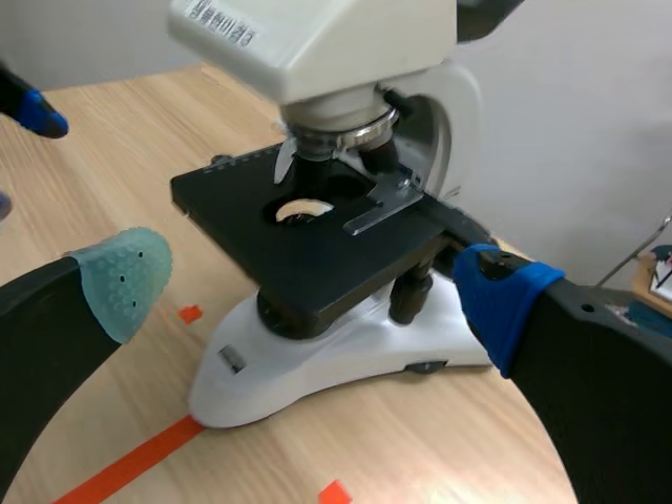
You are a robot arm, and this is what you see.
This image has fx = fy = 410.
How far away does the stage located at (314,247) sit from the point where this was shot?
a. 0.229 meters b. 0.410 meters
a
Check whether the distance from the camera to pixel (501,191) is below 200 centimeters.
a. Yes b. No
a
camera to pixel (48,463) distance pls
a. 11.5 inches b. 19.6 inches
a
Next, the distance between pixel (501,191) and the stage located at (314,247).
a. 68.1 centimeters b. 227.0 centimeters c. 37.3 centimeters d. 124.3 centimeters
d
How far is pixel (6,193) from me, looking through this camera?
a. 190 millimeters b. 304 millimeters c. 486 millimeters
c
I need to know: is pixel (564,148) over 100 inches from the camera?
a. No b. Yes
a
